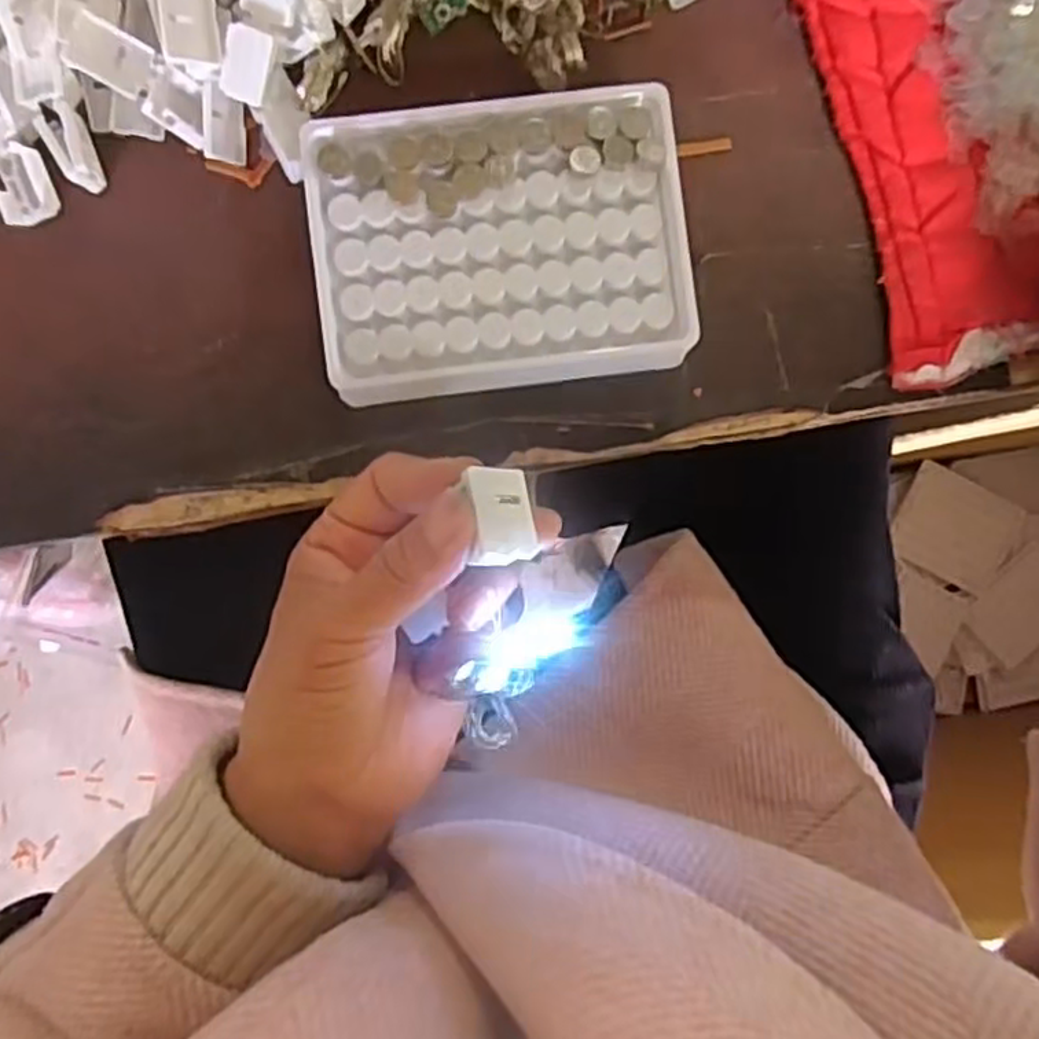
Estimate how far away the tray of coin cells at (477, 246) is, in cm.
32.2
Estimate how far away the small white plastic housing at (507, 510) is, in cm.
25.1
